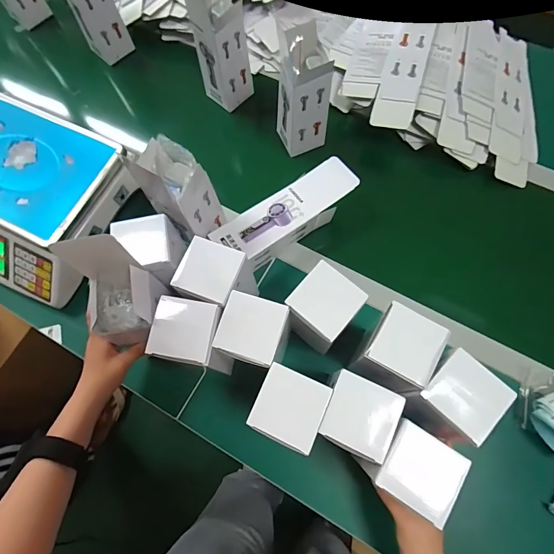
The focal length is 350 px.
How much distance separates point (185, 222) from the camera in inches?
18.90

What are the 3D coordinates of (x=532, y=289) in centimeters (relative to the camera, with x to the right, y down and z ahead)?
(45.2, 2.2, 62.4)

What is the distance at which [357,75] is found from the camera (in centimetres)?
66.1

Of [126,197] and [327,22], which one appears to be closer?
[126,197]

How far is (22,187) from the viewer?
1.758 ft

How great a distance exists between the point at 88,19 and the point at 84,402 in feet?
2.319

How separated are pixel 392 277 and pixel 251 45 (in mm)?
570

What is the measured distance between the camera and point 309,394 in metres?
0.377

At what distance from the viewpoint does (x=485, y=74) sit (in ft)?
2.129

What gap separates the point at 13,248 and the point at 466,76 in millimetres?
819

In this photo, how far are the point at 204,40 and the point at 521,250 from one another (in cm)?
66.4

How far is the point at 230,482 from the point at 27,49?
143.8 centimetres

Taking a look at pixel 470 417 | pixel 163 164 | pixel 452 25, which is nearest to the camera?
pixel 470 417

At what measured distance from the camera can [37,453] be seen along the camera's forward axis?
376 mm

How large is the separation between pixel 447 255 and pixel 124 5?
0.864 meters

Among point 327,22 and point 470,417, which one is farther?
point 327,22

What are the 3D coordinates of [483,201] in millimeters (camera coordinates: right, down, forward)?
(382, -140, 654)

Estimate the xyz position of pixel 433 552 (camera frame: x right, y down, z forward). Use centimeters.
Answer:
(16.2, 28.5, 36.6)

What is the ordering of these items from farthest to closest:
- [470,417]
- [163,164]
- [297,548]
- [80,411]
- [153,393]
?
[297,548]
[153,393]
[163,164]
[80,411]
[470,417]

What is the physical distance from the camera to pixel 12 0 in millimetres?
749

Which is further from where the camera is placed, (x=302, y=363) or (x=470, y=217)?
(x=470, y=217)

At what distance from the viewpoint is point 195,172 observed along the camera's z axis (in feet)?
1.437

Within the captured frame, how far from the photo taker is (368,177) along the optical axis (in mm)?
725
